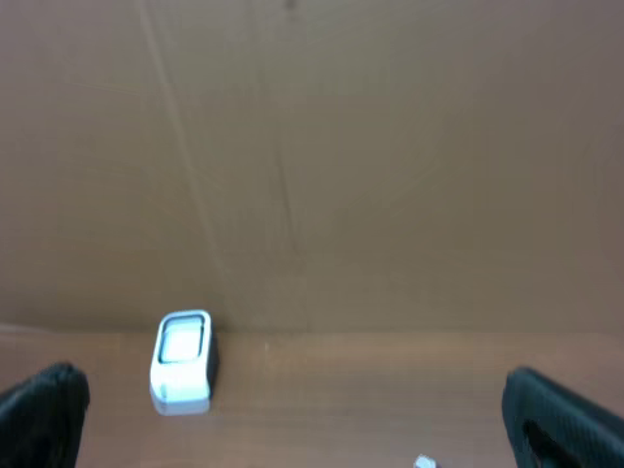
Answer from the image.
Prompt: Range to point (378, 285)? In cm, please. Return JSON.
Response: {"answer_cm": 68.4}

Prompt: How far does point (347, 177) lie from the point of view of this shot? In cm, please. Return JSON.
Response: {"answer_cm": 59.4}

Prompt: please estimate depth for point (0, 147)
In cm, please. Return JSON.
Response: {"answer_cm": 67.8}

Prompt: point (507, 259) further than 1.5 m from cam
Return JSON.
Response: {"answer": false}

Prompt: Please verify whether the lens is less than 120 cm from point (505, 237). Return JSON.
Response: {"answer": true}

